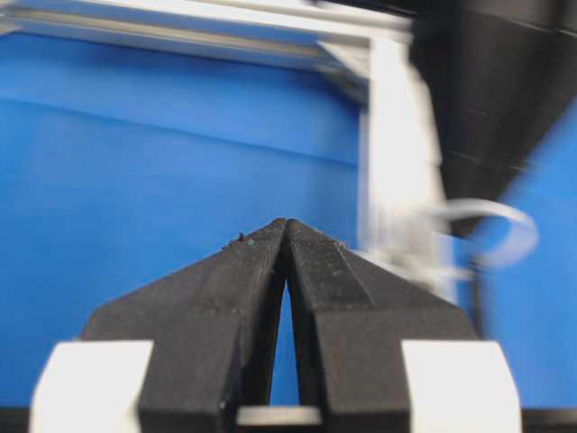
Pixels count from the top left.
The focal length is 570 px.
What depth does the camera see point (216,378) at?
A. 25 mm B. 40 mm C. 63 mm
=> C. 63 mm
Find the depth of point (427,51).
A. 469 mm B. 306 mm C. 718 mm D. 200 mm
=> D. 200 mm
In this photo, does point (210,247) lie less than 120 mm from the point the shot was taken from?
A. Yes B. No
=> B. No
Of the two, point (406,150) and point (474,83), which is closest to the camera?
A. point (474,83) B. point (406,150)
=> A. point (474,83)
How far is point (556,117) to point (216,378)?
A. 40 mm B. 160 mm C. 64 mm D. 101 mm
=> B. 160 mm
